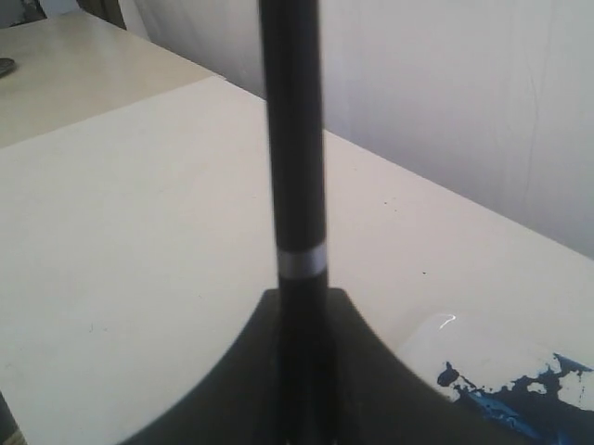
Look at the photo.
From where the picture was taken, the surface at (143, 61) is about 1243 mm away.
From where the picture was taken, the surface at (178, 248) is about 566 mm away.
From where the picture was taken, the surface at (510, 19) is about 505 mm away.
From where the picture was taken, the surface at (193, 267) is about 534 mm away.
